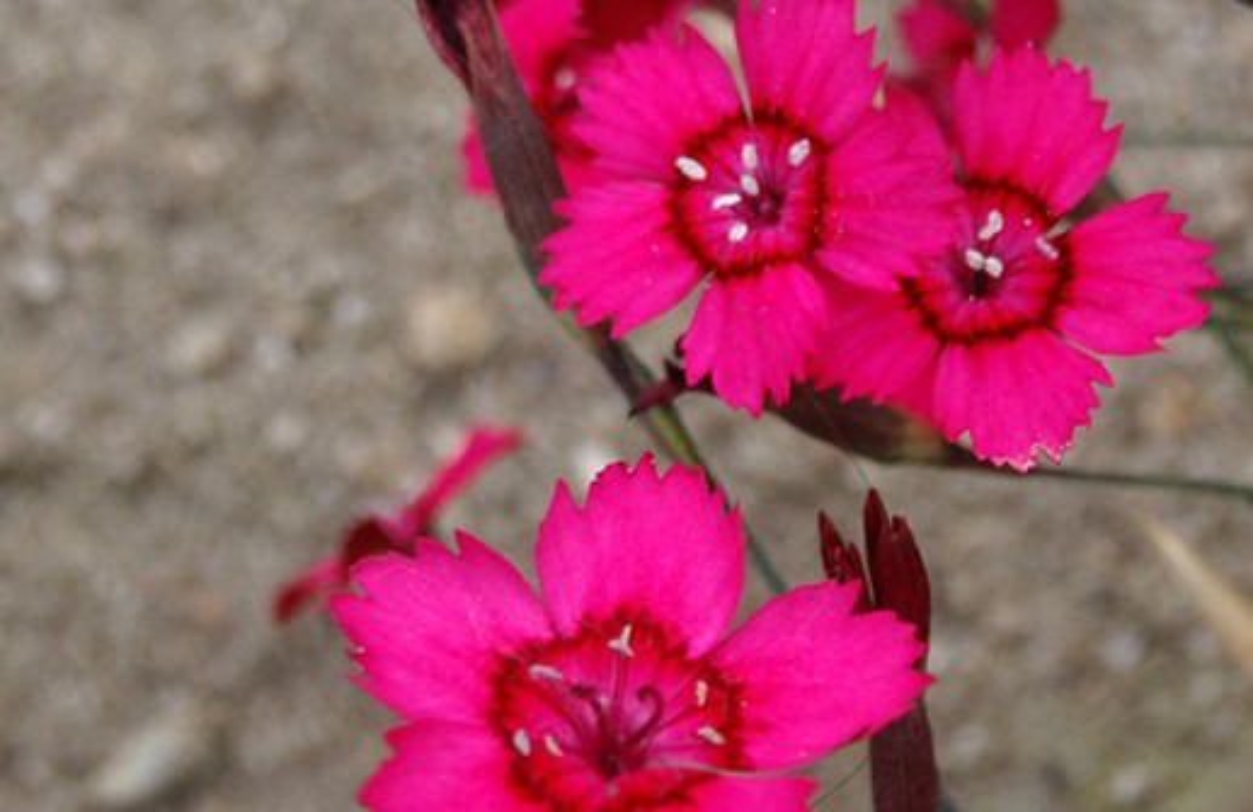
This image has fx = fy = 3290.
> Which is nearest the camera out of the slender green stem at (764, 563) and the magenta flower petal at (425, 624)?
the magenta flower petal
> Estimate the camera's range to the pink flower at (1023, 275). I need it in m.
0.145 m
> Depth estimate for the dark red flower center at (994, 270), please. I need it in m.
0.145 m
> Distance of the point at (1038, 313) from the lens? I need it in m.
0.145 m
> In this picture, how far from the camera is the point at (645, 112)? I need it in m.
0.146 m
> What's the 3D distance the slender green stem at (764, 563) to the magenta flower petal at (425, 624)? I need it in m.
0.031 m
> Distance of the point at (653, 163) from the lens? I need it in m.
0.147 m
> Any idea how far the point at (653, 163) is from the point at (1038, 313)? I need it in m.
0.018 m
